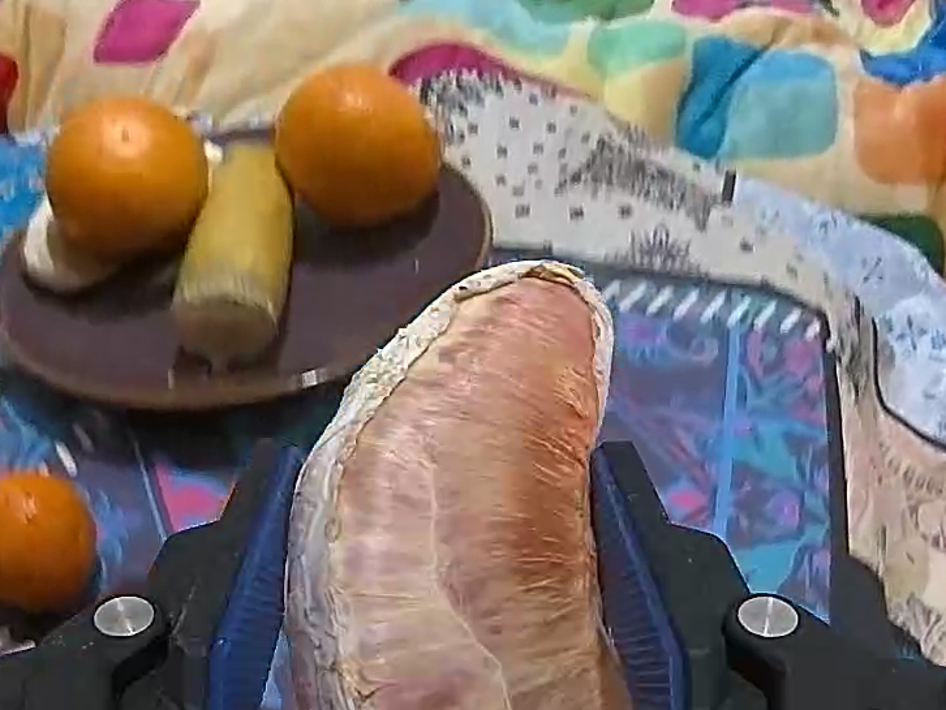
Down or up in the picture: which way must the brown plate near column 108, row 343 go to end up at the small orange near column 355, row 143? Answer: up
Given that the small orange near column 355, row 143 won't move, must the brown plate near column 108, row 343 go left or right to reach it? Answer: right
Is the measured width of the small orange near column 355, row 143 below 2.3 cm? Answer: no
